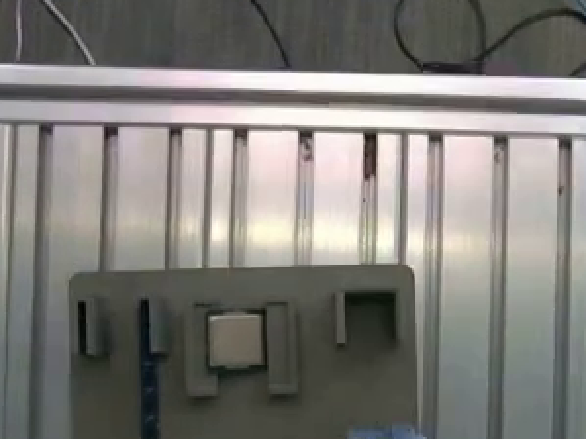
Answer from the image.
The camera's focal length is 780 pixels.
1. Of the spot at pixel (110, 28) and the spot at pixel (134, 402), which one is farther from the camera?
spot at pixel (110, 28)
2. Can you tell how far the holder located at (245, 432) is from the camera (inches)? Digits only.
18.0
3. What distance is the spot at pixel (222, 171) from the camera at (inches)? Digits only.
19.4
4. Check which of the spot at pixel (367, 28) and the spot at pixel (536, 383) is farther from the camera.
spot at pixel (367, 28)
